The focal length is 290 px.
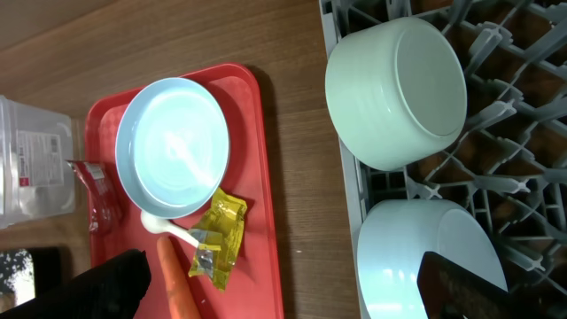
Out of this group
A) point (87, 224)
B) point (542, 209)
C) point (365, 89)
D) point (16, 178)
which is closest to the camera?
point (365, 89)

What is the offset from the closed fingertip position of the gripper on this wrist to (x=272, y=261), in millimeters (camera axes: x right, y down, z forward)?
(-9, 84, 235)

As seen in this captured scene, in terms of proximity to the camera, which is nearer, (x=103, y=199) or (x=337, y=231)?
(x=337, y=231)

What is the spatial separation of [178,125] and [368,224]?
0.948 feet

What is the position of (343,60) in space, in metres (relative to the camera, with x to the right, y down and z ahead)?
(0.044, -0.069, 0.202)

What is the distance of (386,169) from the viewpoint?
22.7 centimetres

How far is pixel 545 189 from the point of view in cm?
24.4

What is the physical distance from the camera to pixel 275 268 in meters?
0.323

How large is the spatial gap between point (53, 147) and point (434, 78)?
51.3cm

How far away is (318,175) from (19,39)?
0.610 metres

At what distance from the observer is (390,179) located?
0.286m

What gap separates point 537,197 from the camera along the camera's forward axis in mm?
241

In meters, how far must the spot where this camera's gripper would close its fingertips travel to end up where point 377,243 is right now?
0.120

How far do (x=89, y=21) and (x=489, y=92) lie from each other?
572 mm

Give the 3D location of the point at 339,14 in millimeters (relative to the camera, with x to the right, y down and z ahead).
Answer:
(55, -134, 266)

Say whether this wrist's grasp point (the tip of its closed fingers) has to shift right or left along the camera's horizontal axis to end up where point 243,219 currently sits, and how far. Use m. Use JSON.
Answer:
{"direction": "left", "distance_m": 0.045}

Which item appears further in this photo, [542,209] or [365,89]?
[542,209]

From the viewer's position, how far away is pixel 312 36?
33.6 centimetres

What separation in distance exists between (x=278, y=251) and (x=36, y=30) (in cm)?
57.2

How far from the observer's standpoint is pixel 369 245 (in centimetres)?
19.5

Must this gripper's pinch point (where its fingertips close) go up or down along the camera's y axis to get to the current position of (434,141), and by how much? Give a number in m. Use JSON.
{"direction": "up", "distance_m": 0.047}

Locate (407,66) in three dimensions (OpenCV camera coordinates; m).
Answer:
(0.082, -0.060, 0.184)

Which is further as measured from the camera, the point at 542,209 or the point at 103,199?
the point at 103,199

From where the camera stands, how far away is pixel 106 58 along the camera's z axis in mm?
450

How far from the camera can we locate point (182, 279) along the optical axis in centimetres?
36.3

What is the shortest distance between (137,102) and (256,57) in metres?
0.179

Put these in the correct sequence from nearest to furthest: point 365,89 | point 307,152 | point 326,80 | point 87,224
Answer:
1. point 365,89
2. point 326,80
3. point 307,152
4. point 87,224
